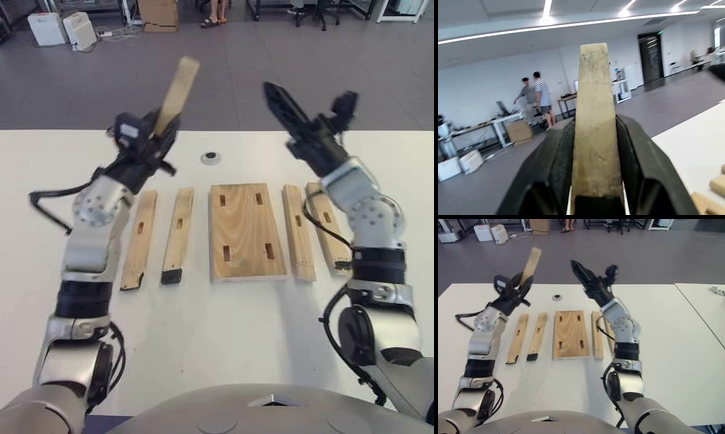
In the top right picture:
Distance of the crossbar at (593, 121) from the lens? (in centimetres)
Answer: 8.7 cm
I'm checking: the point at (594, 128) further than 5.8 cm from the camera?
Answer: Yes
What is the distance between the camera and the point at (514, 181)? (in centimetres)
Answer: 5.4 cm
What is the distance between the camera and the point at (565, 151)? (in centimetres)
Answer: 7.1 cm
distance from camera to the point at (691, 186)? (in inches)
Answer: 11.2 in
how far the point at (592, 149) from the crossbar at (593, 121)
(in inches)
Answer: 0.7 in
